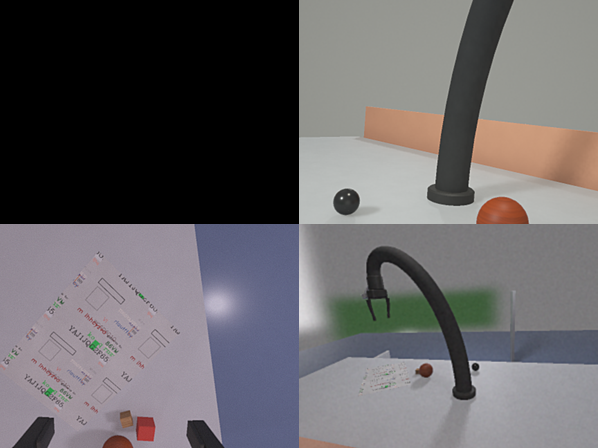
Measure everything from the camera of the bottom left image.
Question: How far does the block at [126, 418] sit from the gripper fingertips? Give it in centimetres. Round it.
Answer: 31 centimeters

